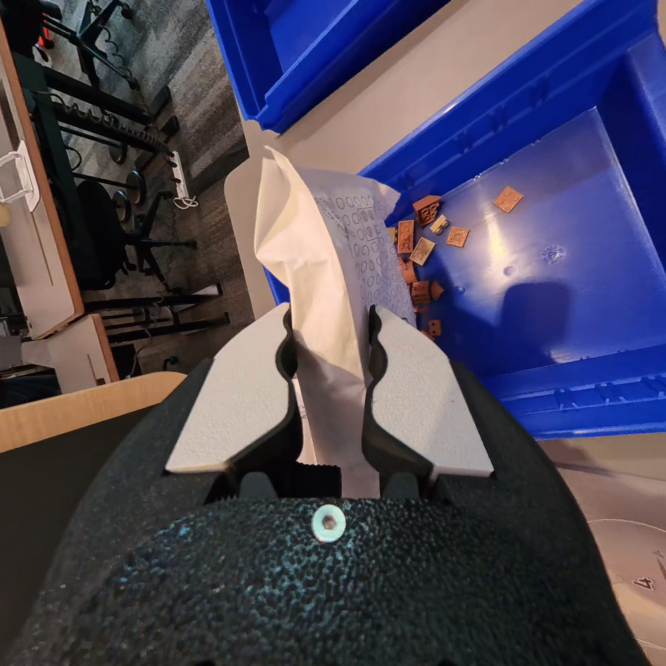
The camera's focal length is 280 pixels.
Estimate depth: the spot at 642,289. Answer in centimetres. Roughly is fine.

Roughly 21 centimetres.

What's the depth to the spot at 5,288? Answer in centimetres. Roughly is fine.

Roughly 153 centimetres.

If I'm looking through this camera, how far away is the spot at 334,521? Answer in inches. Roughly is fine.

Roughly 2 inches.

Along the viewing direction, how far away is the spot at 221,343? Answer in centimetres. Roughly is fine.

Roughly 188 centimetres.

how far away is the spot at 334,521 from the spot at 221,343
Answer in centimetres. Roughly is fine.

Roughly 197 centimetres.

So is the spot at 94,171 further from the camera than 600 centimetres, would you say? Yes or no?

No.

